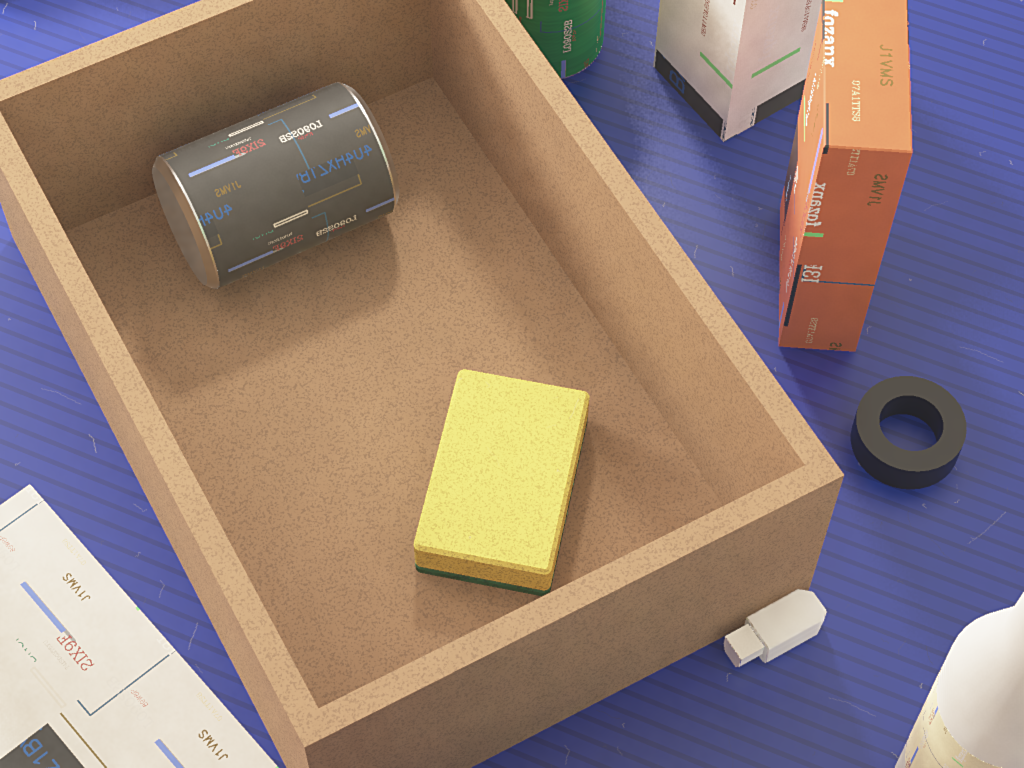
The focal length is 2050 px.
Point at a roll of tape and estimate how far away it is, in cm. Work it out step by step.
Location: (920, 406)
Edges: (888, 485), (927, 380)
Apparent span = sqrt((927 - 888)**2 + (485 - 380)**2) = 112 px
Real span ~ 5.8 cm
Distance from the camera = focal length * real span / apparent span = 2050 * 5.8 / 112 = 106.2 cm
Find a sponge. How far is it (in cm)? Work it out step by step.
Location: (502, 483)
Edges: (478, 583), (523, 380)
Apparent span = sqrt((523 - 478)**2 + (583 - 380)**2) = 208 px
Real span ~ 10.5 cm
Distance from the camera = focal length * real span / apparent span = 2050 * 10.5 / 208 = 103.5 cm
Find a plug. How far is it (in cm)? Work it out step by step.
Location: (776, 628)
Edges: (728, 655), (820, 604)
Apparent span = sqrt((820 - 728)**2 + (655 - 604)**2) = 105 px
Real span ~ 5.1 cm
Distance from the camera = focal length * real span / apparent span = 2050 * 5.1 / 105 = 99.6 cm
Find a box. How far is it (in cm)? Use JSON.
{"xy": [844, 172], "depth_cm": 93.4}
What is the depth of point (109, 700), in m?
0.961
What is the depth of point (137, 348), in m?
1.058
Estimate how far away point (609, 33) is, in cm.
117.3
